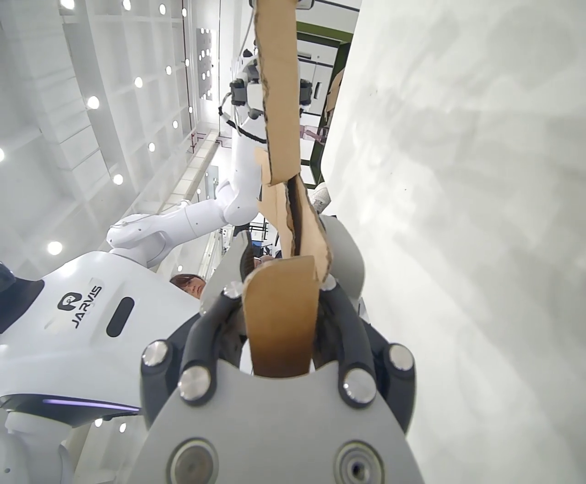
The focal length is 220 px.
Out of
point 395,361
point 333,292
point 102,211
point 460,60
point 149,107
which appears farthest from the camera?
point 149,107

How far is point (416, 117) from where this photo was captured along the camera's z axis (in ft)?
0.831

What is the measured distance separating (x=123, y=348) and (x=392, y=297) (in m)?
0.418

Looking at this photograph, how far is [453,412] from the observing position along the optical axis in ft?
0.561

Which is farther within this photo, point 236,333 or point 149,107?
point 149,107

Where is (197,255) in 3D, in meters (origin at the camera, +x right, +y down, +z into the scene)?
(-2.294, 0.617, 5.674)

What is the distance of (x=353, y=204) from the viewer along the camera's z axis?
1.388 feet

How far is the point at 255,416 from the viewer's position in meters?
0.050

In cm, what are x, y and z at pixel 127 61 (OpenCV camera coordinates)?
(-327.0, -354.5, 424.1)

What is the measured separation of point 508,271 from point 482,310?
3.9 centimetres

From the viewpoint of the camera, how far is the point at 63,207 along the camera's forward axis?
3.641 m

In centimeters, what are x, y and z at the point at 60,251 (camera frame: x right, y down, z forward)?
(-392.4, 36.2, 358.0)

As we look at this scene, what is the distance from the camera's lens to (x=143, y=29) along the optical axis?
4431 millimetres

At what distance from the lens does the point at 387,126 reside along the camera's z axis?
314 millimetres

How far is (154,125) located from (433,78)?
6.653 metres

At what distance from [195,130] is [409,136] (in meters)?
7.977

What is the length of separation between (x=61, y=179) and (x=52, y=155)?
0.425 m

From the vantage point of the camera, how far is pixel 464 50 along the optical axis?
0.183 m

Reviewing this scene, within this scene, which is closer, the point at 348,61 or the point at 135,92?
the point at 348,61

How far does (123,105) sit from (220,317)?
238.63 inches

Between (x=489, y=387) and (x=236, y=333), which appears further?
(x=489, y=387)

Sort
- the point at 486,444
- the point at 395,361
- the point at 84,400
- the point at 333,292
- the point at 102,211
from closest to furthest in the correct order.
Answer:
the point at 395,361, the point at 333,292, the point at 486,444, the point at 84,400, the point at 102,211

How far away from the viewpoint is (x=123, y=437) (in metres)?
3.325
